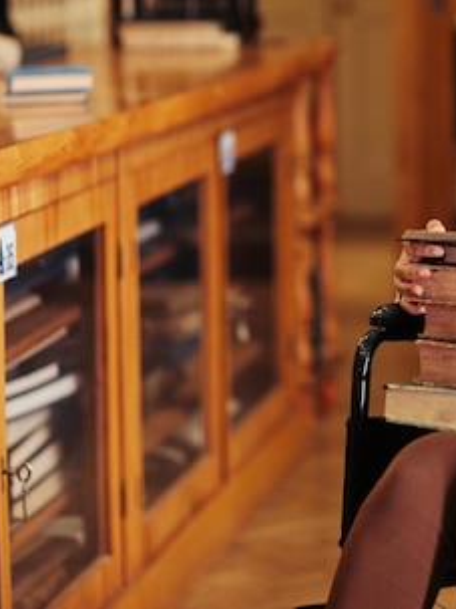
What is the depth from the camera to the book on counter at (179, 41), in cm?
463.1
